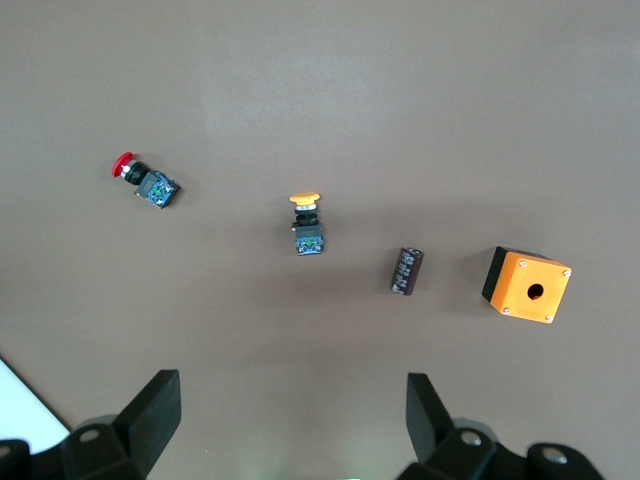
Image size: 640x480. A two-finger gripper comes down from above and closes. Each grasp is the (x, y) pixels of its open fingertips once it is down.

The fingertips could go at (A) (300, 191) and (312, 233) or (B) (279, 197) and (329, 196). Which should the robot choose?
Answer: B

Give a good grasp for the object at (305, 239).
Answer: [[286, 224], [327, 220]]

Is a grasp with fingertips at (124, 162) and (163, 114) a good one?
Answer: No

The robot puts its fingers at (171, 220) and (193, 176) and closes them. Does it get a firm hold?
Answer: No

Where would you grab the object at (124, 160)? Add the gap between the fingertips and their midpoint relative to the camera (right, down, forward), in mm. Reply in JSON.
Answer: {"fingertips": [[137, 198], [160, 162]], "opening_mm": 59, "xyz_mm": [-231, -81, 513]}

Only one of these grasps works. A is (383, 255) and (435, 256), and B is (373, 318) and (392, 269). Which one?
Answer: A

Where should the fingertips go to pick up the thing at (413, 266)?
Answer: [[388, 265], [422, 272]]

